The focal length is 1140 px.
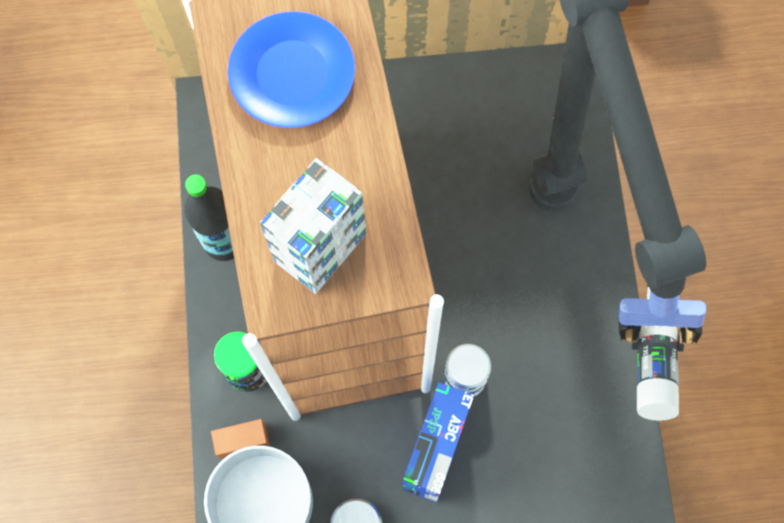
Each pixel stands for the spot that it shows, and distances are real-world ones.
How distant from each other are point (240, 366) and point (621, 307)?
0.617 meters

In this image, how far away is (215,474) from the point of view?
1.850 m

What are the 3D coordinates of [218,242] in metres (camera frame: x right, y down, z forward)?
(-0.295, -0.033, 1.932)

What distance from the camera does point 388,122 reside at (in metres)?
1.440

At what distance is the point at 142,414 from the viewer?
8.799ft

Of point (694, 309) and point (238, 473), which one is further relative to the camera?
point (238, 473)

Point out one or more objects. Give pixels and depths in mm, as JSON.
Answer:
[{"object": "can", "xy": [467, 368], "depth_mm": 1872}, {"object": "box", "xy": [437, 442], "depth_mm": 1761}]

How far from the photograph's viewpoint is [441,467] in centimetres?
175.1

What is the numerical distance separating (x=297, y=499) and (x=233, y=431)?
160 millimetres

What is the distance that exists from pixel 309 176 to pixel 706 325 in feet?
5.637

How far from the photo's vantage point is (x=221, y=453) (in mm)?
1893

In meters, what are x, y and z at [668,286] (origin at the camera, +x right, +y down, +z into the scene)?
(0.380, 0.034, 1.561)

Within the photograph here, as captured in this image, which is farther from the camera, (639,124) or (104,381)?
(104,381)

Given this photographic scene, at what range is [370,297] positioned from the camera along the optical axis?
54.20 inches

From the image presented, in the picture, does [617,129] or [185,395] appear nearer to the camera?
[617,129]

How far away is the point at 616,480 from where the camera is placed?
75.91 inches

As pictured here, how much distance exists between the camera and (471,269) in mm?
2033

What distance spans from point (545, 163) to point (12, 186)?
59.10 inches
